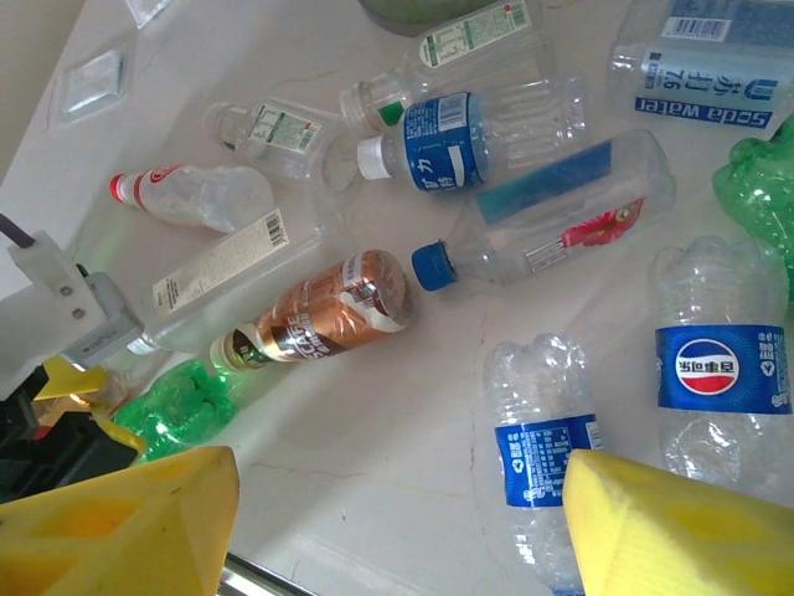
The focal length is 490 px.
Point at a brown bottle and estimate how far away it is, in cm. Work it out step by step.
Position in the image: (330, 311)
Endpoints: (296, 284), (324, 356)
Apparent span = sqrt((324 - 296)**2 + (356 - 284)**2) = 77 px
Real span ~ 5.3 cm
Distance = focal length * real span / apparent span = 490 * 5.3 / 77 = 33.7 cm
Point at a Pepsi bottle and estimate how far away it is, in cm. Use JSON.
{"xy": [720, 368], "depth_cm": 22.9}
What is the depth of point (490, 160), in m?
0.324
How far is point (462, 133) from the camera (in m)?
0.316
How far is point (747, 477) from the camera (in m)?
0.220
